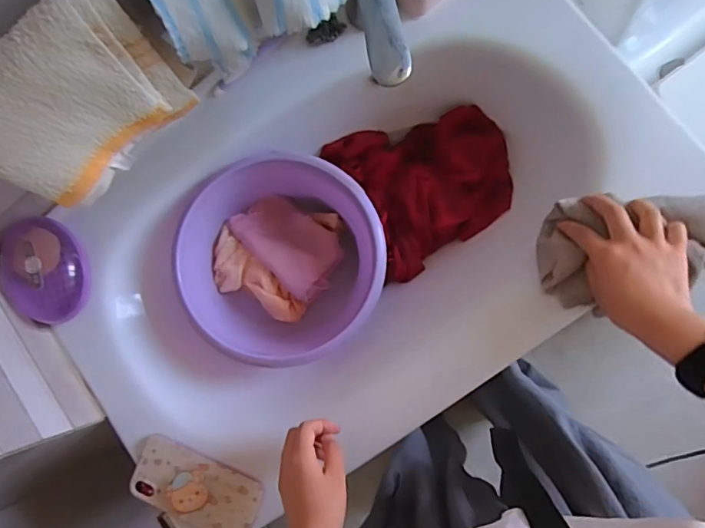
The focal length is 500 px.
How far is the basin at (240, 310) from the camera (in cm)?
62.8
